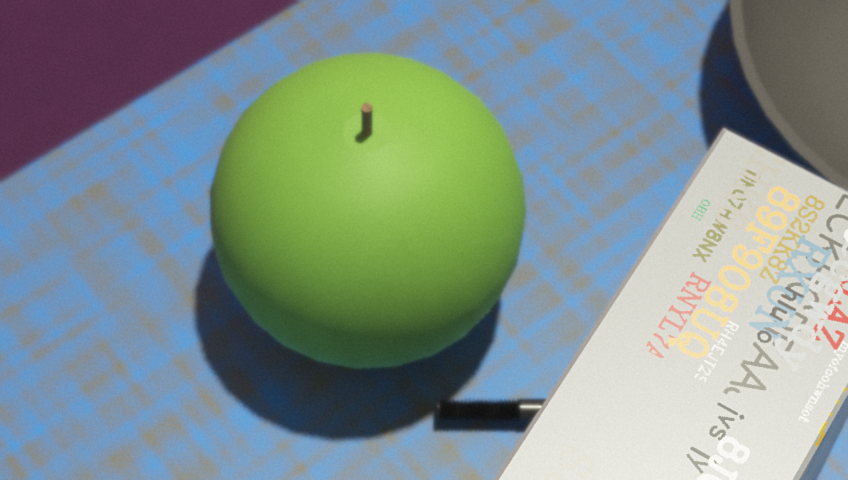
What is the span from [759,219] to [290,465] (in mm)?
200

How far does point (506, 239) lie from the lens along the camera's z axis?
45.6cm

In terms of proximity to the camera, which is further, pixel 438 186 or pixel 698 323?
pixel 438 186

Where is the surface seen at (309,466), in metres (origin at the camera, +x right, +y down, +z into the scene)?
(-0.028, 0.055, 0.478)

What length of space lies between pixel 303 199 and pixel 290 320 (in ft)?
0.099

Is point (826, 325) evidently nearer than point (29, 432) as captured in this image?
Yes

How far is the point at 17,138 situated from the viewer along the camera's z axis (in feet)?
3.021

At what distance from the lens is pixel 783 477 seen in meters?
0.285

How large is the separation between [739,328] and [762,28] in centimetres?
23.8

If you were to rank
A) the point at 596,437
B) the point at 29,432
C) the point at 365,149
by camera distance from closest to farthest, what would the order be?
the point at 596,437, the point at 365,149, the point at 29,432

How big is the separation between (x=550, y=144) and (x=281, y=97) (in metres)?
0.096

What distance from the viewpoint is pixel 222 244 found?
45.8 centimetres

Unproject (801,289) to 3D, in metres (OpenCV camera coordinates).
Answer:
(0.057, 0.007, 0.300)

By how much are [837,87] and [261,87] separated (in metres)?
0.154

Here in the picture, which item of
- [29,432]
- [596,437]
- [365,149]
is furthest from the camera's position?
[29,432]

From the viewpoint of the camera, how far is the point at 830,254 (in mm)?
303

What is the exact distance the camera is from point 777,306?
298 mm

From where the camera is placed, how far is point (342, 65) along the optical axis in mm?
459

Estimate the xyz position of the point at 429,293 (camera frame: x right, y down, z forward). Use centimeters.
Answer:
(0.1, 1.2, 44.5)

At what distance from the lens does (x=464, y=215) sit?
44.4 cm

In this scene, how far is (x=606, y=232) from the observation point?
512mm

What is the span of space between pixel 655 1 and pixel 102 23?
16.07 inches
